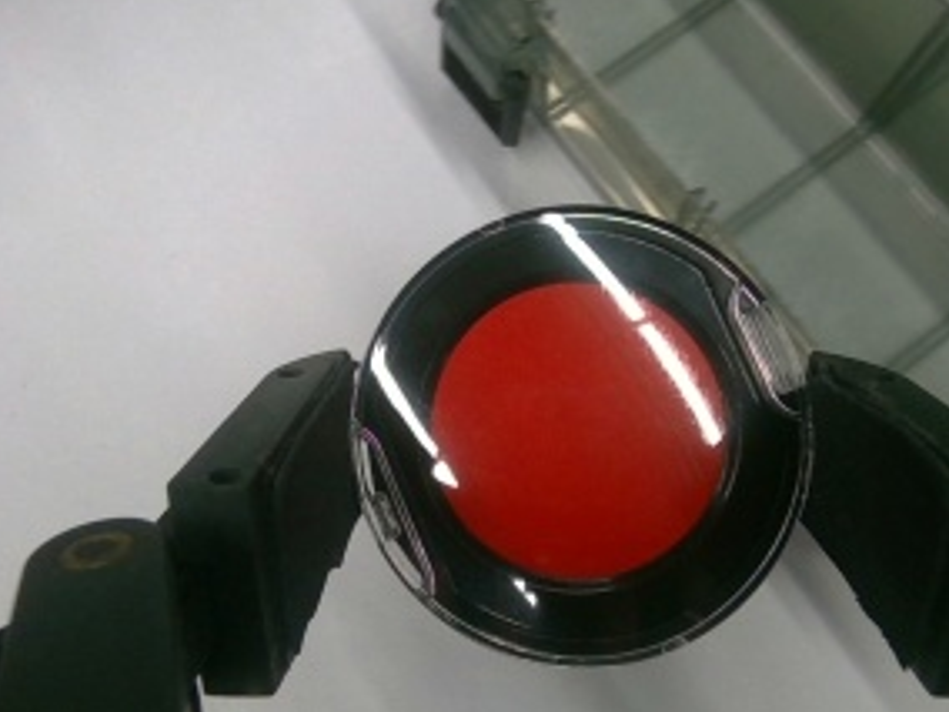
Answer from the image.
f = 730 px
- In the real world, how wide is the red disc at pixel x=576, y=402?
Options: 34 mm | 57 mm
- 34 mm
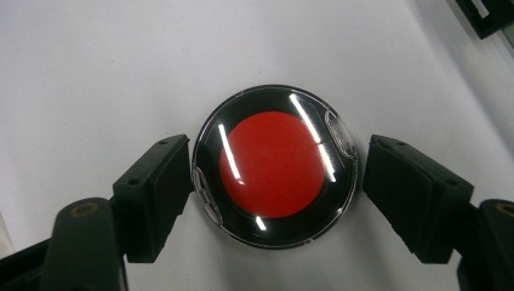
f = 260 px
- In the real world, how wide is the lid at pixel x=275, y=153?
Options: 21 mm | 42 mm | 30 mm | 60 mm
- 60 mm
